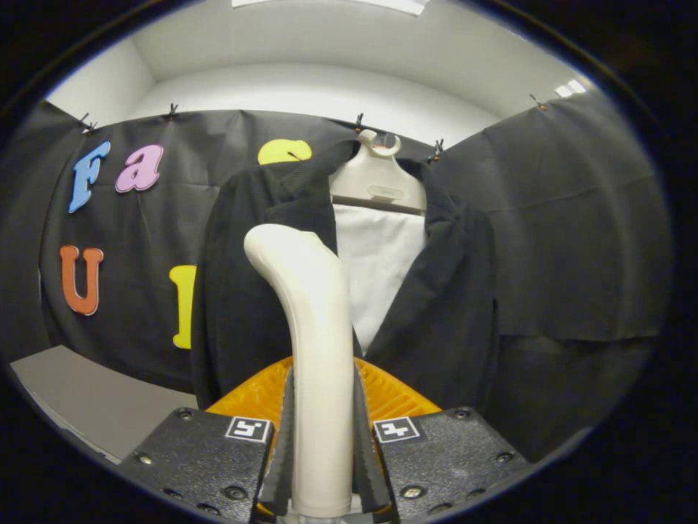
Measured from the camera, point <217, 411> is 64 mm away.
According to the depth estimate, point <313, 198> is 230 mm from the camera.
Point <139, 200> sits 521 mm from the camera.
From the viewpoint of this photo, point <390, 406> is 81 mm away.
